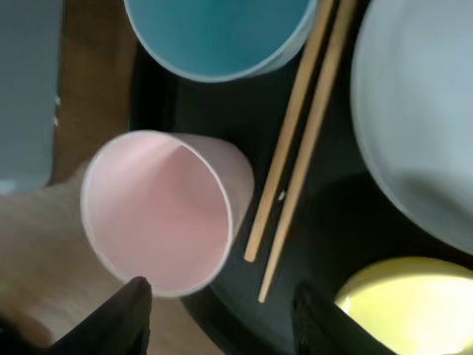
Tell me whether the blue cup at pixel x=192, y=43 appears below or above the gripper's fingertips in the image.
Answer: In the image, the blue cup at pixel x=192, y=43 is above the gripper's fingertips.
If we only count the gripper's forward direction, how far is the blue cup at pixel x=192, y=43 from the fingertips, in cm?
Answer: To be level with the blue cup at pixel x=192, y=43, the gripper must still advance 8.4 centimetres.
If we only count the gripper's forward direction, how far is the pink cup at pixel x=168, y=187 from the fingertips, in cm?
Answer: To be level with the pink cup at pixel x=168, y=187, the gripper must still advance 9.8 centimetres.
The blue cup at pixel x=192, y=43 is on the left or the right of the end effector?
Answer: Horizontally, the blue cup at pixel x=192, y=43 is offset from the gripper to the left.
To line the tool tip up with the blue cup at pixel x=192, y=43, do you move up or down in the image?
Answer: Per the wrist feed, pointing the jaws at the blue cup at pixel x=192, y=43 needs a move up.
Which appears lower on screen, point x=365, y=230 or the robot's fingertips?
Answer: In the photo, the robot's fingertips appear lower than point x=365, y=230.
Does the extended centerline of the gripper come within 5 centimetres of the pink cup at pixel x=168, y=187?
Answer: Yep.
